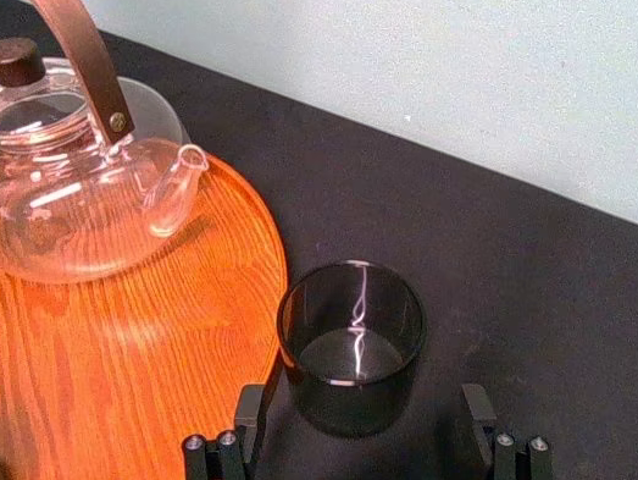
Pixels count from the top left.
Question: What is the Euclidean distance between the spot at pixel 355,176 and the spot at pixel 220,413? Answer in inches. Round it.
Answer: about 8 in

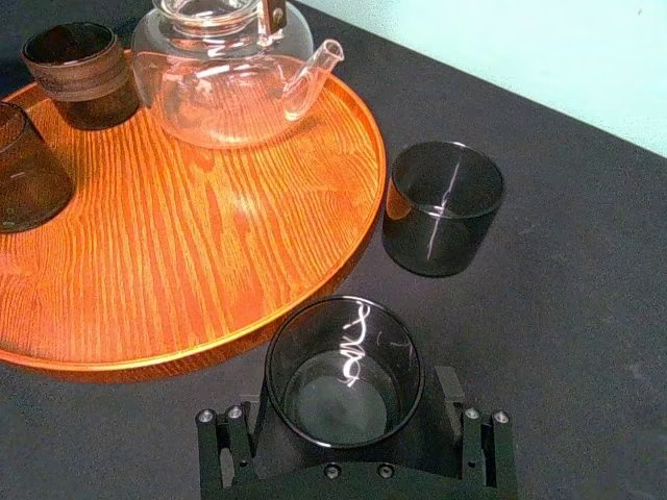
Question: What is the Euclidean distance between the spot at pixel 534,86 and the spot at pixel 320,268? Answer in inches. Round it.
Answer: about 11 in

